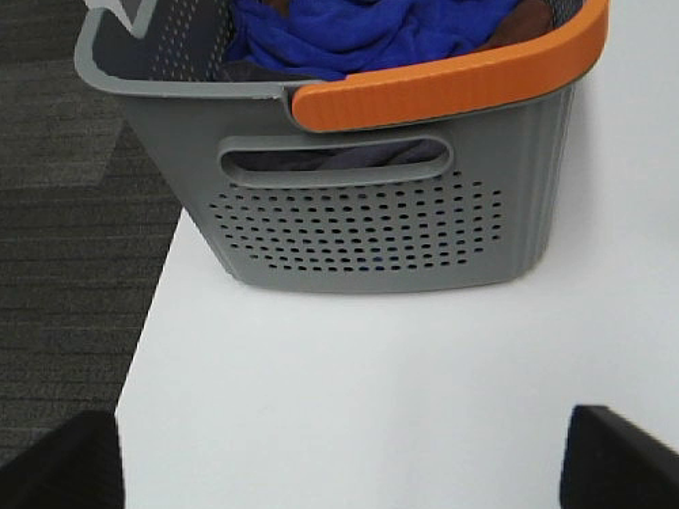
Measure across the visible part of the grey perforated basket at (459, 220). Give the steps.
Real span: about 27.0 cm
Edges: (87, 82), (549, 227)
Span in the image = sqrt((549 - 87)^2 + (227 - 82)^2) = 484 px
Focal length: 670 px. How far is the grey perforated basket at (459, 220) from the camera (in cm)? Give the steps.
Depth = focal length * real span / span in the image = 670 * 27.0 / 484 = 37.4 cm
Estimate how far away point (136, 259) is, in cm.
149.5
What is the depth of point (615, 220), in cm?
45.8
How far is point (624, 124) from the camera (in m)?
0.51
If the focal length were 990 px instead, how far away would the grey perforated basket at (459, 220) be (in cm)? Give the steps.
Depth = focal length * real span / span in the image = 990 * 27.0 / 484 = 55.2 cm
